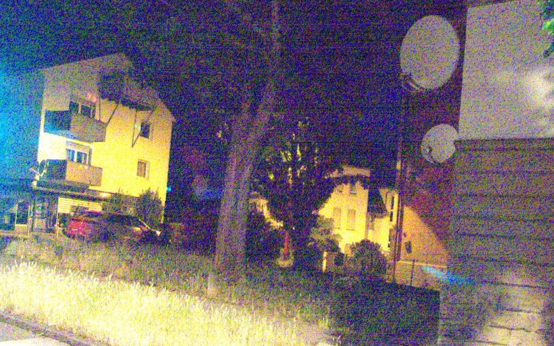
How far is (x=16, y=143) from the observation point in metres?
30.4

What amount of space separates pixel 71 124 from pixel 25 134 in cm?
303

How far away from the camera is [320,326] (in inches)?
314

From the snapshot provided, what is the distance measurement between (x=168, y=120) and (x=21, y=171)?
11.6 meters

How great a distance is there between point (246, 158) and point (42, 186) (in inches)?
1035

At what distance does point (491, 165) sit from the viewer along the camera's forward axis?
7.21 m

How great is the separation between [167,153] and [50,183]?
998 centimetres

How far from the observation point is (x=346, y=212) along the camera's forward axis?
42.0 metres

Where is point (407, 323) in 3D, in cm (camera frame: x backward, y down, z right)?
(-886, 255, 230)

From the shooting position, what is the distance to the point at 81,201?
1256 inches

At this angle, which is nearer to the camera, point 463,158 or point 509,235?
point 509,235

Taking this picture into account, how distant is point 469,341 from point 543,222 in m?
1.81

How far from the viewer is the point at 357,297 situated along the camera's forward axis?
37.7 ft

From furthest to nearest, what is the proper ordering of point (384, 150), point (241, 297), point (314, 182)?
point (384, 150) > point (314, 182) > point (241, 297)

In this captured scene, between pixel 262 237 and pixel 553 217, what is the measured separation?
15382 millimetres

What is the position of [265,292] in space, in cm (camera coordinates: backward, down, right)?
(-1045, 238, -24)

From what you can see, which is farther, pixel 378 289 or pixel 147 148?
pixel 147 148

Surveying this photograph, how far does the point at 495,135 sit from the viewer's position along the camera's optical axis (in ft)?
23.9

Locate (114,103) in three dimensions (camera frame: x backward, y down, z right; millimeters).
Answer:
(-34104, -4307, -10613)

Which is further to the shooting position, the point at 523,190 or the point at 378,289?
the point at 378,289

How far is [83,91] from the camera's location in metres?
32.1

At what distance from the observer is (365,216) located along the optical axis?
42665mm

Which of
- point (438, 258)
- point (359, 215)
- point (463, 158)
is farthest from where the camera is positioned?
point (359, 215)
